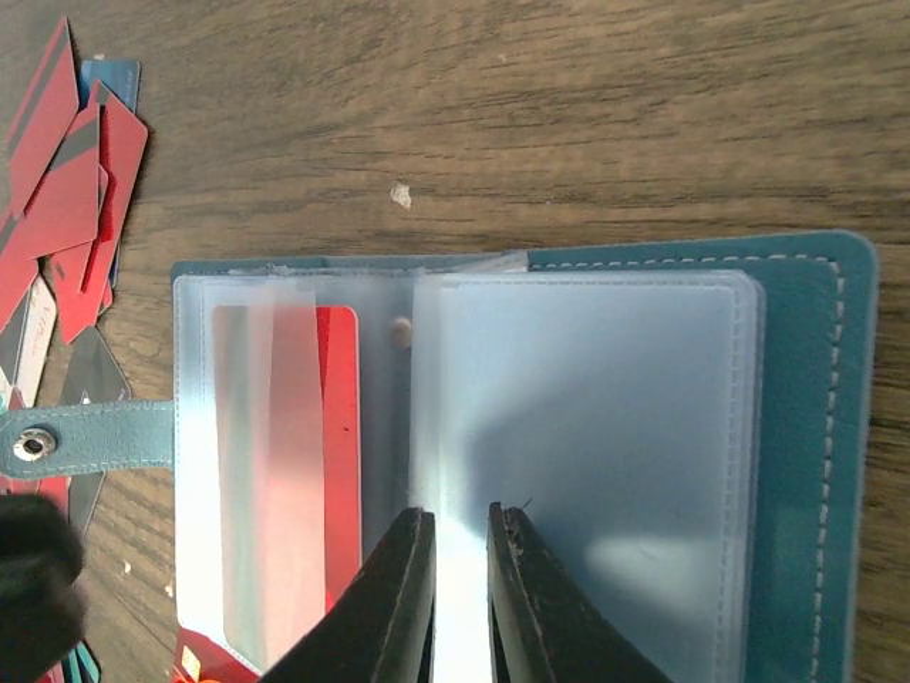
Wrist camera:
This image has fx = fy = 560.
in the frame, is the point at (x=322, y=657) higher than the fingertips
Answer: No.
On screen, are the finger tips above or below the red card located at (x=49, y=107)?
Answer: The finger tips appear below the red card located at (x=49, y=107) in the frame.
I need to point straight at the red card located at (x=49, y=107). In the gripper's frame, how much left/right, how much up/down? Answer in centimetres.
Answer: Move 18.7 centimetres left and 6.2 centimetres up.
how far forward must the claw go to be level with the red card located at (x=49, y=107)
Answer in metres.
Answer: Looks like 0.196 metres.
